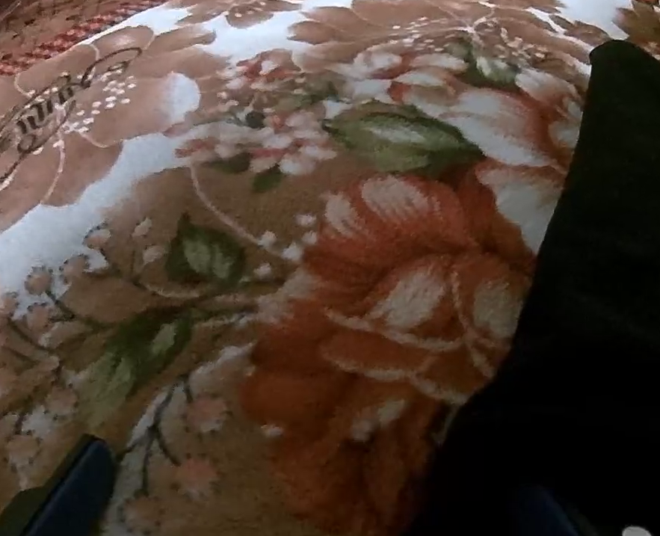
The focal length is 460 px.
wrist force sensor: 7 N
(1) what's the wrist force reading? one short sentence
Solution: The wrist force sensor reads 7 N.
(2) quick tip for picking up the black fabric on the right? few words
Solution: pinch an edge, lift slowly
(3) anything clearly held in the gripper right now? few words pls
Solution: nothing clearly held
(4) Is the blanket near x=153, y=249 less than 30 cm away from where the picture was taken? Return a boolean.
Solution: true
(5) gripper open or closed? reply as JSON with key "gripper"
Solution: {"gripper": "open"}
